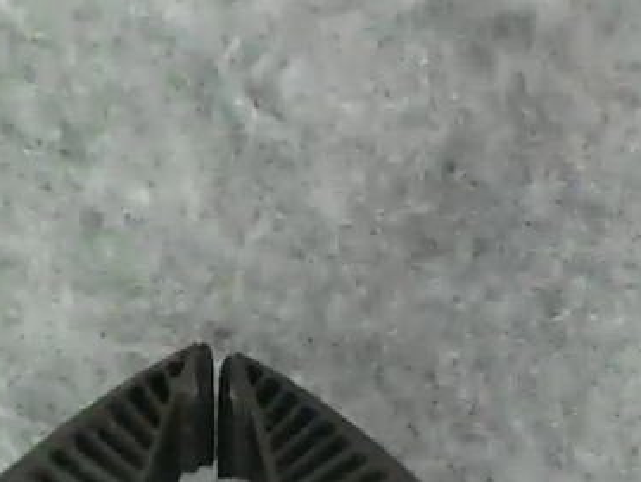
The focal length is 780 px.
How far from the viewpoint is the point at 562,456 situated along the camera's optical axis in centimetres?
14.6

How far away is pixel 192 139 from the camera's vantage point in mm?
135

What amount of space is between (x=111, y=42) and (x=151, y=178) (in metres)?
0.025

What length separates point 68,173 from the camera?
12.9 cm

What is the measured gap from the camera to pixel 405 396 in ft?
0.458

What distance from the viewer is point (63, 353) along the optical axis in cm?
12.6

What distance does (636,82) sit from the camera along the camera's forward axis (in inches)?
6.23

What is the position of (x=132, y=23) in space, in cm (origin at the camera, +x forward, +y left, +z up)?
(13.4, 3.3, 3.8)

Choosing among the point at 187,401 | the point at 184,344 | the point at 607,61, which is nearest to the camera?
the point at 187,401

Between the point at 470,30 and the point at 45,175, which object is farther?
the point at 470,30

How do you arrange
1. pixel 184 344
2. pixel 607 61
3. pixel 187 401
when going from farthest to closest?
1. pixel 607 61
2. pixel 184 344
3. pixel 187 401

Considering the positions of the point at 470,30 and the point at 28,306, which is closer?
the point at 28,306

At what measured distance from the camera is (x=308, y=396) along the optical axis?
0.372 ft

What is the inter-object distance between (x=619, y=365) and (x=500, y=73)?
60mm

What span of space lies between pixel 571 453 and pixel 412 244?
0.160 feet

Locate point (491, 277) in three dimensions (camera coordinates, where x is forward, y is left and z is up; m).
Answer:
(0.146, -0.032, -0.007)

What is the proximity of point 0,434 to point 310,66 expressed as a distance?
82 mm

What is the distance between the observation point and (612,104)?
6.16 inches

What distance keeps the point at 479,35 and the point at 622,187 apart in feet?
0.133

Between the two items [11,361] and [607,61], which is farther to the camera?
[607,61]

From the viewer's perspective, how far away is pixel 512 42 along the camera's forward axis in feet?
0.500

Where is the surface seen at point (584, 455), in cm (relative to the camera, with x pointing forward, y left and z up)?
(14.7, -4.9, -4.0)

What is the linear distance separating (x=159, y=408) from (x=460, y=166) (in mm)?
72
